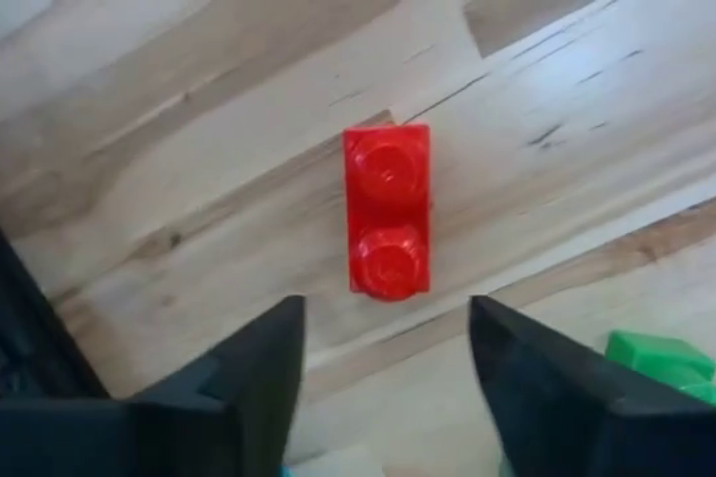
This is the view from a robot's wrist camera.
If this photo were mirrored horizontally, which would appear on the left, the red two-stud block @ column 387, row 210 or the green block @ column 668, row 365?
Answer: The green block.
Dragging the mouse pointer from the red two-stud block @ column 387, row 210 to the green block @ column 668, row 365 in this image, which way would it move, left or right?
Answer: Right.
